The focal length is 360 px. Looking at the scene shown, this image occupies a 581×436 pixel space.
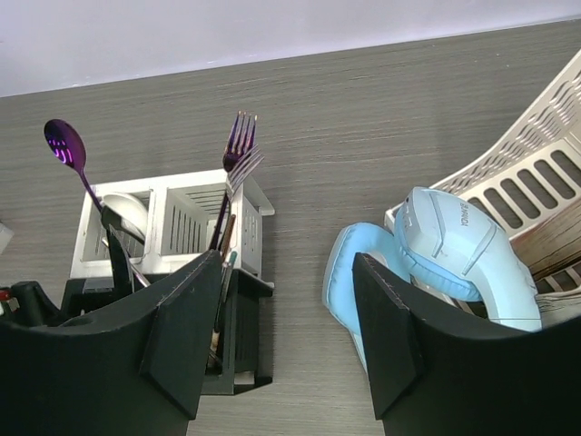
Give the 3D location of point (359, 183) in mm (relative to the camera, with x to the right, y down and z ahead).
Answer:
(90, -46, 477)

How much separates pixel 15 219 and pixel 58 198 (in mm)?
80

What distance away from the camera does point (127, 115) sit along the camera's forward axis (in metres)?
0.605

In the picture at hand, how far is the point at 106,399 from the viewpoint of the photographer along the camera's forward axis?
0.063 meters

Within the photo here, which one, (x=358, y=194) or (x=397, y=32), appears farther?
(x=397, y=32)

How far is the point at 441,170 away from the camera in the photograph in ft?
1.510

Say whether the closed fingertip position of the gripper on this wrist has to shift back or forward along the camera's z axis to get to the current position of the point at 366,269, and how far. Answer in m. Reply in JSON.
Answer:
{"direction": "back", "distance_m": 0.024}

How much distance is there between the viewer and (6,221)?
1.895 ft

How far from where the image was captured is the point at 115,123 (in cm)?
60.4

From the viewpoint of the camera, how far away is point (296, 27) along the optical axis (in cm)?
54.3

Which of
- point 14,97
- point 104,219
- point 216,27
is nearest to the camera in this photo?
point 104,219

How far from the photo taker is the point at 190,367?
10.6cm

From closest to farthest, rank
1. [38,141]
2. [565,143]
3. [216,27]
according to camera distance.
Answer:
[565,143], [216,27], [38,141]

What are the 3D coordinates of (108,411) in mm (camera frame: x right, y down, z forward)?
(-34, 36, 65)

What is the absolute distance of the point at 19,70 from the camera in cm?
62.7

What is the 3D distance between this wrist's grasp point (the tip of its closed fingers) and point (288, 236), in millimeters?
322

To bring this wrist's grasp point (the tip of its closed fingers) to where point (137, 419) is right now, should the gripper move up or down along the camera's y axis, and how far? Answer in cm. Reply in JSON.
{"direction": "down", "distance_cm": 2.5}

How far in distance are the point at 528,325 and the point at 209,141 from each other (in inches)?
18.34

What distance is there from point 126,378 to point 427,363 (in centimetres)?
5.8

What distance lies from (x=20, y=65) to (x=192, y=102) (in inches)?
12.74

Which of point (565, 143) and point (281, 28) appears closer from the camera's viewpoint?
point (565, 143)

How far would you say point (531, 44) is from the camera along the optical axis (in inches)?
19.57

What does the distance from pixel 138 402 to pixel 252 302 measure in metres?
0.328

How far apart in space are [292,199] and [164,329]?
0.408 m

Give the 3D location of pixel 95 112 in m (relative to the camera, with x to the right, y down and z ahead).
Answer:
(-0.347, -0.187, 0.624)

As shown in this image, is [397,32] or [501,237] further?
[397,32]

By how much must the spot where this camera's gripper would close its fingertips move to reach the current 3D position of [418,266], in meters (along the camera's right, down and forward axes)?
(0.104, 0.021, 0.136)
